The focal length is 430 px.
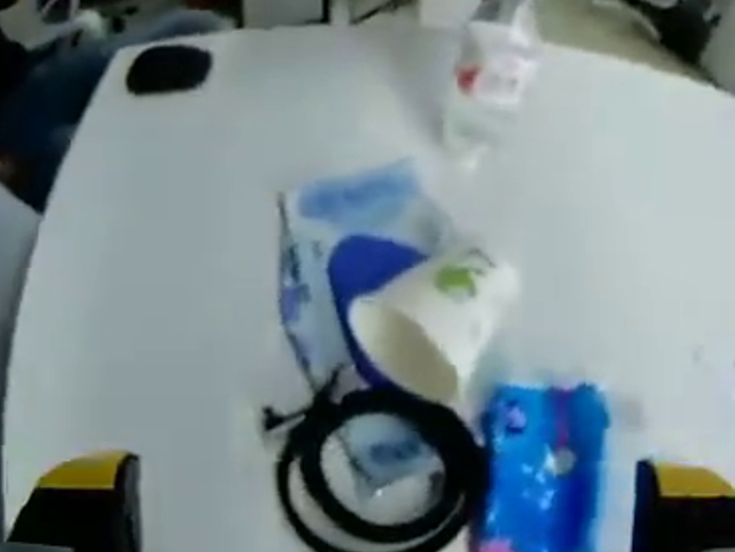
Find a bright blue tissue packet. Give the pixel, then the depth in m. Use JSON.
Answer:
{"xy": [542, 480], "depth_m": 0.213}

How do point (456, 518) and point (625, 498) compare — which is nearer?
point (456, 518)

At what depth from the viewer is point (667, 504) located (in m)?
0.069

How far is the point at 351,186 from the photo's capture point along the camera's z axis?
31.0 cm

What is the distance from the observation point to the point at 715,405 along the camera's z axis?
0.260 metres

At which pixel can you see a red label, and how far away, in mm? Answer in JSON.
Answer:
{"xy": [472, 77], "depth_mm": 289}

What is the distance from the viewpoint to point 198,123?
1.161ft

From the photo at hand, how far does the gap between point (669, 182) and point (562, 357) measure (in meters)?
0.279

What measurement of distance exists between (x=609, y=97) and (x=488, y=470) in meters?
0.475

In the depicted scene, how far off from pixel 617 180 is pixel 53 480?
46.5 cm

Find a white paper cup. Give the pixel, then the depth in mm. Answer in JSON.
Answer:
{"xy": [433, 319], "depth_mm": 195}

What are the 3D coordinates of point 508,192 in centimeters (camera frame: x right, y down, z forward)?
(11.9, -7.1, 34.2)

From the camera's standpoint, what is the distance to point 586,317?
29.1 centimetres

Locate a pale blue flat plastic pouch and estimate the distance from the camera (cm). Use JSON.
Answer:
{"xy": [341, 238], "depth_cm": 29.6}

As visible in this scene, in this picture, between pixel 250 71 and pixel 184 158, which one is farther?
pixel 250 71

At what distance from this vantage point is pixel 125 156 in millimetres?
330

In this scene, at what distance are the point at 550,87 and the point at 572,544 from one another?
18.23 inches

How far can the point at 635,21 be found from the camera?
7.706 feet

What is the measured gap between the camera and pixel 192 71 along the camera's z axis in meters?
0.372

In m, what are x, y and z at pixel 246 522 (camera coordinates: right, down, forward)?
(-0.070, 0.141, 0.208)

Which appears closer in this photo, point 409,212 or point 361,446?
point 361,446

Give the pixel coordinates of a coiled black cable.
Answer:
(381,480)

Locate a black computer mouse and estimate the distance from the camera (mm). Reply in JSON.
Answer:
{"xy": [166, 71], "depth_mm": 369}
